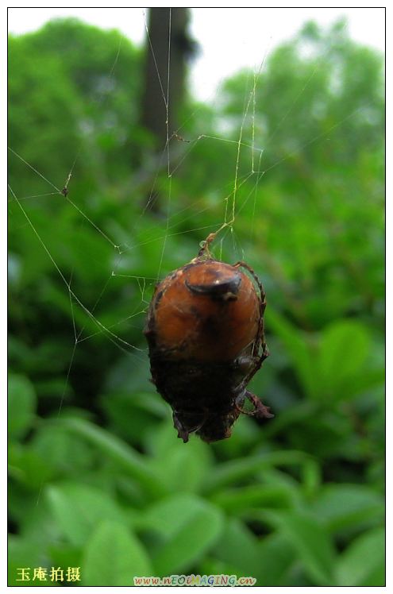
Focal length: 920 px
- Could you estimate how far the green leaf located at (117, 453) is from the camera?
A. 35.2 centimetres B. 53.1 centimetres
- A
